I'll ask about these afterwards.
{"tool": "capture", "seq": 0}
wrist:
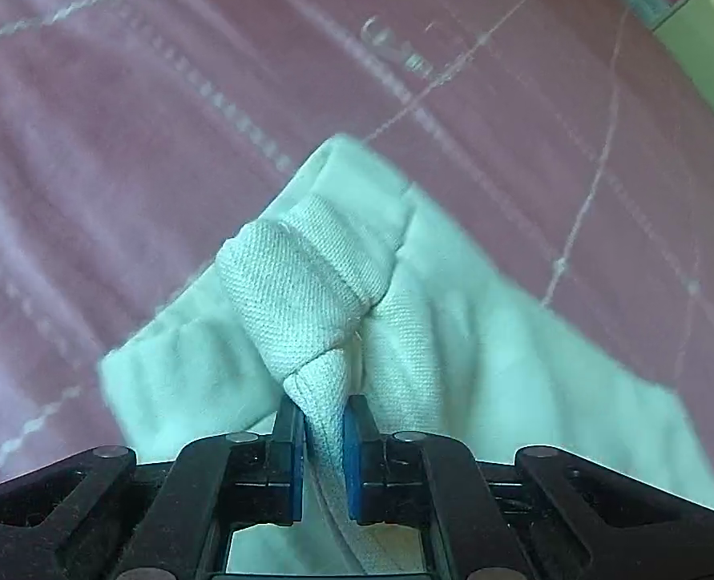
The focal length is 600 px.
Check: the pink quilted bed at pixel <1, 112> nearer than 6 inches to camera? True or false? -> false
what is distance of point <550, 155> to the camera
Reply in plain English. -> The image puts point <550, 155> at a depth of 18.1 inches.
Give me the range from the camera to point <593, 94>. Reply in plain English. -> Point <593, 94> sits 23.5 inches from the camera.
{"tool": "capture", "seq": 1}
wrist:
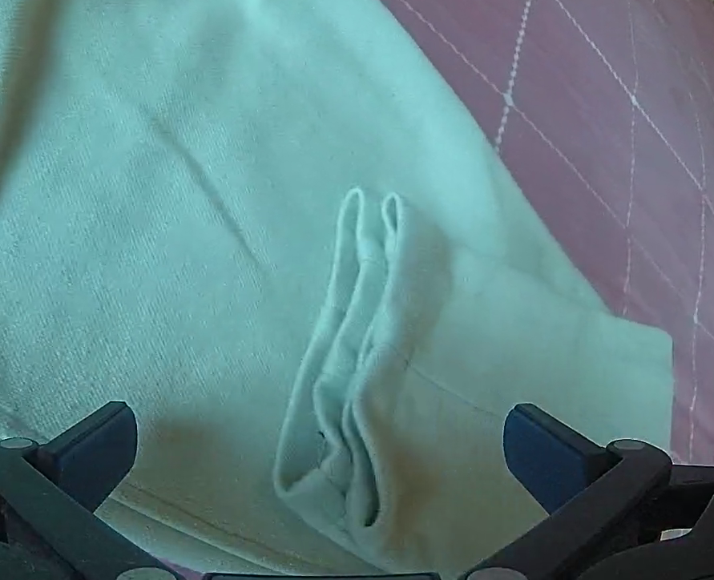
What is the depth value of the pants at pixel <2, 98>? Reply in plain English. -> In this image, the depth of the pants at pixel <2, 98> is roughly 5.6 inches.
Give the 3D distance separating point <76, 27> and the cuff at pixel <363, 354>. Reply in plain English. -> The direct distance between point <76, 27> and the cuff at pixel <363, 354> works out to 5.8 inches.
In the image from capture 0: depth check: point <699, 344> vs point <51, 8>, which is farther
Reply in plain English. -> Of point <699, 344> and point <51, 8>, the one sitting further away is point <699, 344>.
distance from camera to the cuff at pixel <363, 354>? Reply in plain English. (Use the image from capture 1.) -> The cuff at pixel <363, 354> has a depth from the camera of 8.3 inches.
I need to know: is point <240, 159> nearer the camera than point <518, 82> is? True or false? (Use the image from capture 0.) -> true
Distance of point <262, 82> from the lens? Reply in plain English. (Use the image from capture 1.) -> The range from the camera to point <262, 82> is 8.3 inches.
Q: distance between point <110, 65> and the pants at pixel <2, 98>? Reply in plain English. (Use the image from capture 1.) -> From point <110, 65> to the pants at pixel <2, 98> it is 1.6 inches.
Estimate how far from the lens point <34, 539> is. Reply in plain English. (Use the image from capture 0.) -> Relative to the camera, point <34, 539> sits at a depth of 2.6 inches.
